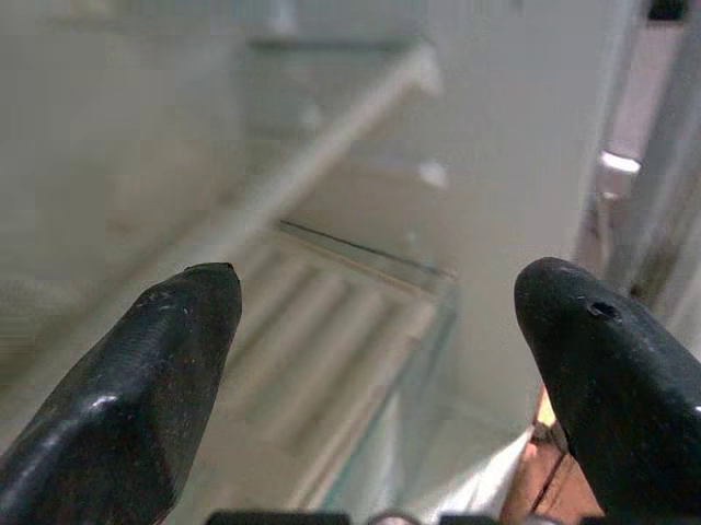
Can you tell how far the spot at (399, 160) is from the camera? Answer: Looks like 27.8cm.
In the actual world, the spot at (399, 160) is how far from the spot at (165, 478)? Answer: Straight line: 23.9cm.
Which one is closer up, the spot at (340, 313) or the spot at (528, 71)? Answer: The spot at (528, 71), by the look of it.
